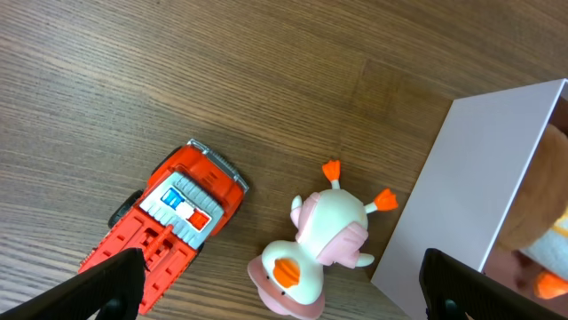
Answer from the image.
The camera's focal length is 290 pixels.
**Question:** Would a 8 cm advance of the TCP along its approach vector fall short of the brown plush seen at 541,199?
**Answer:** Yep.

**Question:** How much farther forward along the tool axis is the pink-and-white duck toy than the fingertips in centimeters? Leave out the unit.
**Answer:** 9.6

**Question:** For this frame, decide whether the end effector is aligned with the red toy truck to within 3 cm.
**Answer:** Nope.

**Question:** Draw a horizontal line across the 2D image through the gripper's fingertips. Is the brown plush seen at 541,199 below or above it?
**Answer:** Above.

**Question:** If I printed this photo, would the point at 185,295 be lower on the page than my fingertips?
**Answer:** Yep.

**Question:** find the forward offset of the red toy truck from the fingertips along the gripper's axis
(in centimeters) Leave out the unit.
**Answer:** 5.9

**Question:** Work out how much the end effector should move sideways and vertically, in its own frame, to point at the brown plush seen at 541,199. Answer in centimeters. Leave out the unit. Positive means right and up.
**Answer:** (+18.9, -4.5)

